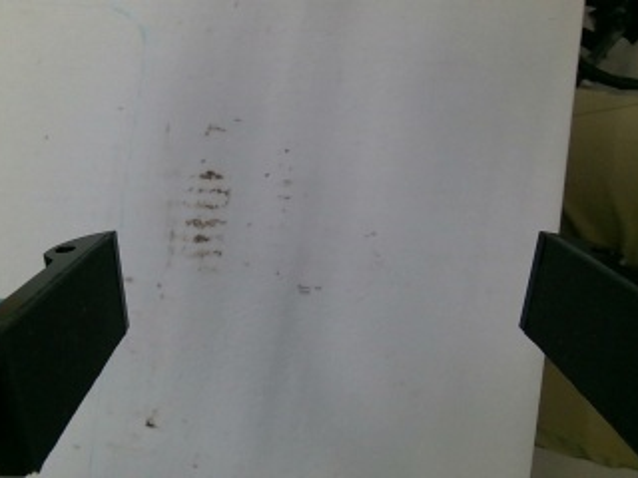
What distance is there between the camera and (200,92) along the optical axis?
0.307m

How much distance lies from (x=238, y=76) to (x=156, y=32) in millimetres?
71

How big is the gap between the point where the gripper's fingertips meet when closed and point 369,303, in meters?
0.192

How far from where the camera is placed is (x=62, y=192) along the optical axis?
0.999ft

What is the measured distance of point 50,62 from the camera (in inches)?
12.18

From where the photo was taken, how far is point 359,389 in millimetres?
297

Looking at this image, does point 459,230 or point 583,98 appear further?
point 583,98

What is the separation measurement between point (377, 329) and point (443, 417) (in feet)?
0.237

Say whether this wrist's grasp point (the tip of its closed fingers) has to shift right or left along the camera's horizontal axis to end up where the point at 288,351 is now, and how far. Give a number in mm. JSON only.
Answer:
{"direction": "left", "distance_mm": 22}

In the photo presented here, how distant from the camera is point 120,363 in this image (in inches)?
11.73

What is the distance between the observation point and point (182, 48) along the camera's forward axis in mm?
309

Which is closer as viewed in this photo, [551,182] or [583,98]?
[551,182]

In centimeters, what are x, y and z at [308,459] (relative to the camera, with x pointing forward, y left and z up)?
(29.5, 0.8, -15.1)

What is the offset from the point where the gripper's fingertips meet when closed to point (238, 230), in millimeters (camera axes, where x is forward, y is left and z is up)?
(188, 58, 14)

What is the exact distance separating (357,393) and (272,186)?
0.506 ft

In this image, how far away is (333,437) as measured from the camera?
0.295 meters

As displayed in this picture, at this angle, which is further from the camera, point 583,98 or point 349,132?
point 583,98

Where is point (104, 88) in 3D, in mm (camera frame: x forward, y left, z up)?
(308, 159, 112)

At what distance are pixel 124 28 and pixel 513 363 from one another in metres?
0.363

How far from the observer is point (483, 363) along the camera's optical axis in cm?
29.7

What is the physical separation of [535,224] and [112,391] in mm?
315

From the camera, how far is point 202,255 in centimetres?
30.2

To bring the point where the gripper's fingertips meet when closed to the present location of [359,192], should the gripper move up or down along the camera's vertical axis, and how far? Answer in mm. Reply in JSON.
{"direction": "up", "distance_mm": 40}

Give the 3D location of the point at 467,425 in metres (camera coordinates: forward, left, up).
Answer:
(0.296, -0.098, -0.124)

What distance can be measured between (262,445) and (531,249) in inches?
8.89
